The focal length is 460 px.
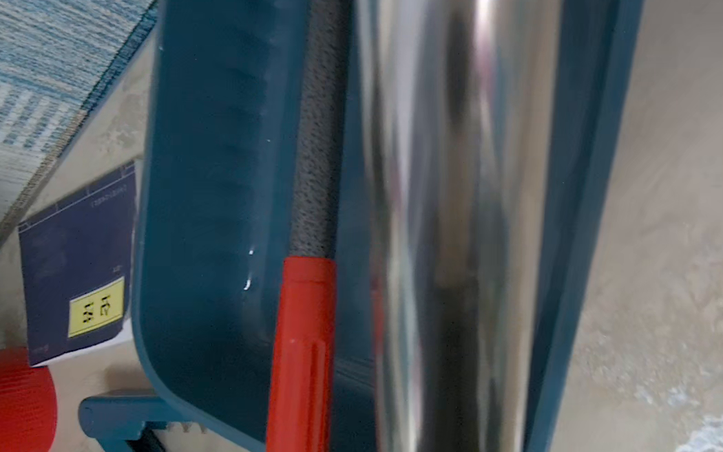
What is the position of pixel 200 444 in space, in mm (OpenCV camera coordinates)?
(-123, 161, 379)

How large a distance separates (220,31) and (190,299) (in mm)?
150

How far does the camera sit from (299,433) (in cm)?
19.2

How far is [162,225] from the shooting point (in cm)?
29.6

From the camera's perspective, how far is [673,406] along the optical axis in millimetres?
191

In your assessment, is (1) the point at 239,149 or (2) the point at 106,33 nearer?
(1) the point at 239,149

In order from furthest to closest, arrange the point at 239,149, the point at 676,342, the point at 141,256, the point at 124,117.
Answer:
the point at 124,117 > the point at 239,149 > the point at 141,256 > the point at 676,342

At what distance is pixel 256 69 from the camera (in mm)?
327

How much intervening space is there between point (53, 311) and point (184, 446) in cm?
18.0

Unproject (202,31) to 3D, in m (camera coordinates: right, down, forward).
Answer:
(-0.087, -0.102, 0.301)

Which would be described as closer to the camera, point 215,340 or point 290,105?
point 215,340

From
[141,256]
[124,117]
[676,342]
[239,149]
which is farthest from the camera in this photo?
[124,117]

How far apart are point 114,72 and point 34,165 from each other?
5.29 inches

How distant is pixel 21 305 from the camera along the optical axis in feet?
1.754

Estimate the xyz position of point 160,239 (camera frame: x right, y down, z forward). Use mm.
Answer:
(-112, 9, 296)

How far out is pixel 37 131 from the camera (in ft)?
1.673

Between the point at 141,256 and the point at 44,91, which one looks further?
the point at 44,91

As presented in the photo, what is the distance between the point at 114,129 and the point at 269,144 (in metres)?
0.189

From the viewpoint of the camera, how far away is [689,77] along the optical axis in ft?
0.650

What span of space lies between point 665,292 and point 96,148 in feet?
1.528

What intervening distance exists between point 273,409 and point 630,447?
0.562 feet

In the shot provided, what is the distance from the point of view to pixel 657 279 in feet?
0.654

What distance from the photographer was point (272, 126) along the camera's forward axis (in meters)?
0.335
